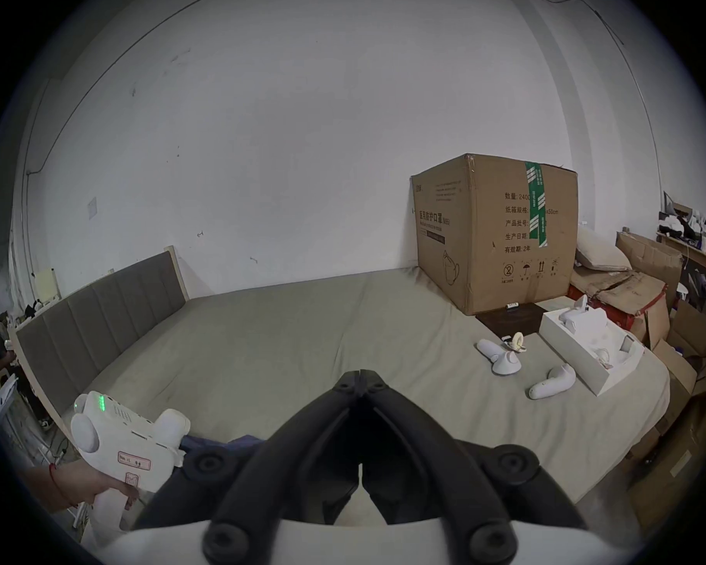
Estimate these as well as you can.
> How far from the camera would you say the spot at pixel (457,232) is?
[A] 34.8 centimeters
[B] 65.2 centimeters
B
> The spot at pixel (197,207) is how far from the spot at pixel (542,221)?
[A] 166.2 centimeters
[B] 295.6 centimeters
A
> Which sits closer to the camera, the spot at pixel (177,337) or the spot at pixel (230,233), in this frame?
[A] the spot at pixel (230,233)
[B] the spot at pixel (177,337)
B
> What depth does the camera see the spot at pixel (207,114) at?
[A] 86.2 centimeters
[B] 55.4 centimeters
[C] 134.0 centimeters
A
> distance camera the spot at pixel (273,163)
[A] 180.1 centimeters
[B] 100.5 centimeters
B
